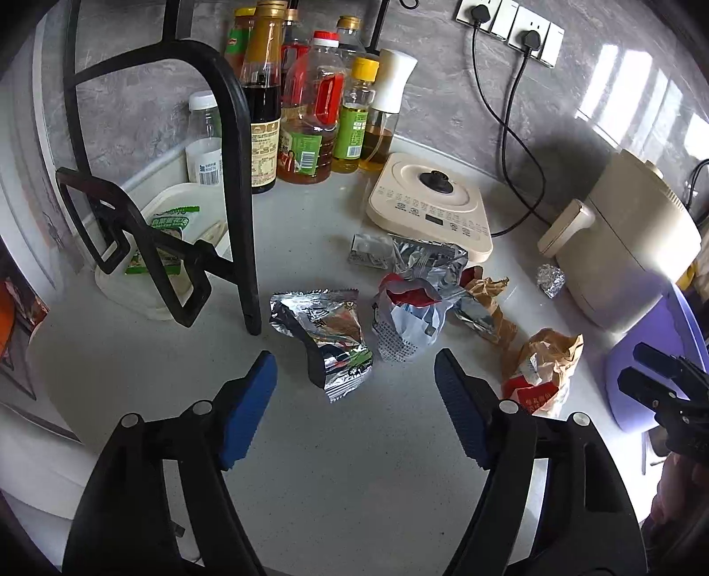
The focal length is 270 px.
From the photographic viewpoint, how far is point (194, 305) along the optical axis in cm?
16.9

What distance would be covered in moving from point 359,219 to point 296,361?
0.198m

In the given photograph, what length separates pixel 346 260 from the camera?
0.930ft

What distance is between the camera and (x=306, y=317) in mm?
184

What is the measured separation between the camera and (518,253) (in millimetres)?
374

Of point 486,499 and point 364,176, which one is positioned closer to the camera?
point 486,499

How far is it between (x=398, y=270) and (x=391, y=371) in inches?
3.64

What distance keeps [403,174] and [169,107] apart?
0.343m

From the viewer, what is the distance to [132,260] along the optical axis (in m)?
0.191

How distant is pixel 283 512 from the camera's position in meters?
0.128

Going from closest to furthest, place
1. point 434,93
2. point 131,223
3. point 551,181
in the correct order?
point 131,223 → point 434,93 → point 551,181

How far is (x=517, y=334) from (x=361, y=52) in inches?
17.05

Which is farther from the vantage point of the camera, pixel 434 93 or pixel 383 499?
pixel 434 93

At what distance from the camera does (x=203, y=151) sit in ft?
0.868

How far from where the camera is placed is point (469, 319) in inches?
9.32

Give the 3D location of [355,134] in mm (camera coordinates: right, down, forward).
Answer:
(3, -218, 354)

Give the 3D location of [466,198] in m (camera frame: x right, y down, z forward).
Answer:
(0.177, -0.134, 0.387)
